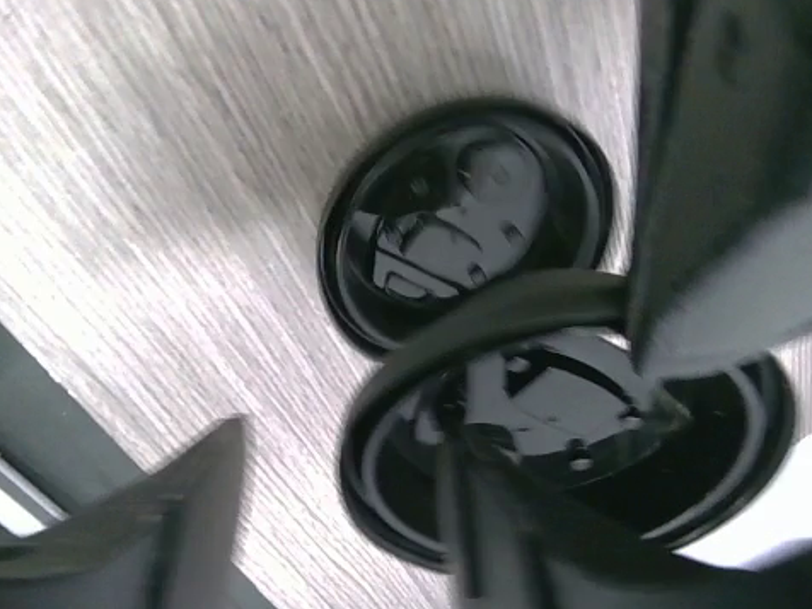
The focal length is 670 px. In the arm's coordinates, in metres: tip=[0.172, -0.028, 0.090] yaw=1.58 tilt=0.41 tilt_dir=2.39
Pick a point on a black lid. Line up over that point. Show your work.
Black lid: at (478, 193)
Going straight down, the gripper lands at: (345, 436)
Gap right in the picture ≈ 0.062 m
Gap up in the picture ≈ 0.026 m
Picture right, in the arm's axes = (cos(yaw), sin(yaw)) = (cos(1.58), sin(1.58)) = (-0.009, 1.000)
Picture up, in the arm's axes = (-sin(yaw), cos(yaw)) = (-1.000, -0.009)
Move = gap right × picture right + gap up × picture up = 0.062 × (-0.009, 1.000) + 0.026 × (-1.000, -0.009) = (-0.027, 0.062) m
Target = tip + move = (0.172, -0.028) + (-0.027, 0.062) = (0.145, 0.034) m
Length of the move = √((-0.027)² + 0.062²) = 0.068 m
Lined up already (within 0.02 m)? 0.068 ≥ 0.02, so no
